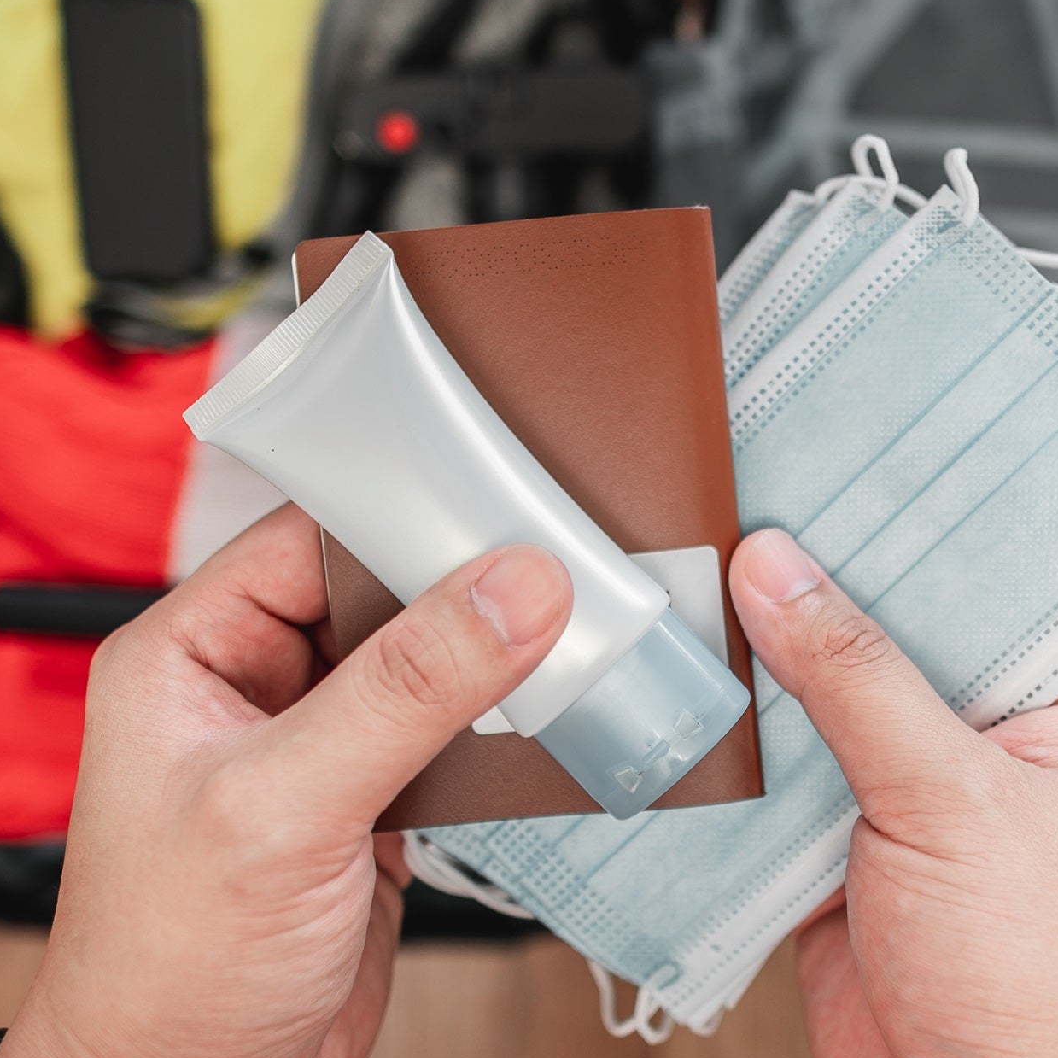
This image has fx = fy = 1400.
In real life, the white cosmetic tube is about 0.129 m long.
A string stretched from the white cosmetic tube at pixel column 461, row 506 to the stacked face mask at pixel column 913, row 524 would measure 0.110 m.
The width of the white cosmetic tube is 0.041 m.
